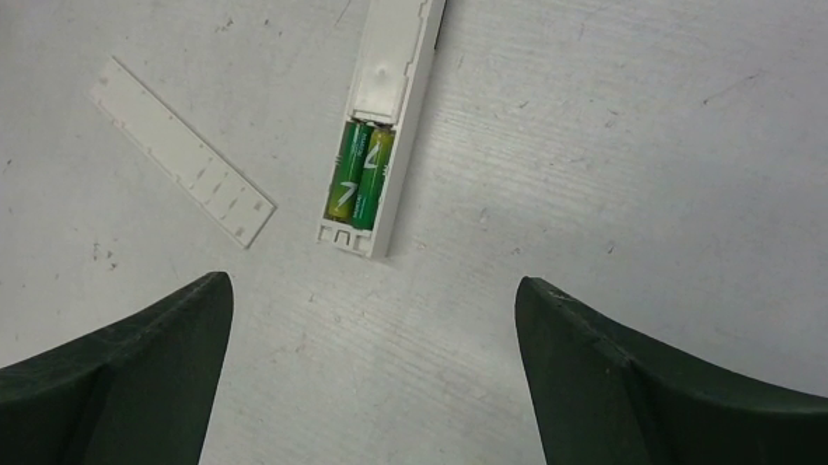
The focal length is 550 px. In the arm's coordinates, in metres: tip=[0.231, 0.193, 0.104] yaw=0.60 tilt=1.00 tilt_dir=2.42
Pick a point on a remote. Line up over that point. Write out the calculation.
Remote: at (399, 39)
Going straight down, the gripper lands at: (460, 281)
Error right in the image ≈ -0.020 m
Error up in the image ≈ 0.104 m
Image right, in the arm's axes = (cos(yaw), sin(yaw)) = (cos(0.60), sin(0.60)) = (0.825, 0.565)
Image up, in the arm's axes = (-sin(yaw), cos(yaw)) = (-0.565, 0.825)
Move = error right × image right + error up × image up = -0.020 × (0.825, 0.565) + 0.104 × (-0.565, 0.825) = (-0.075, 0.074) m
Goal = tip + move = (0.231, 0.193) + (-0.075, 0.074) = (0.156, 0.267) m
Length of the move = √((-0.075)² + 0.074²) = 0.105 m
Lined up before the move (within 0.02 m)? 0.105 ≥ 0.02, so no
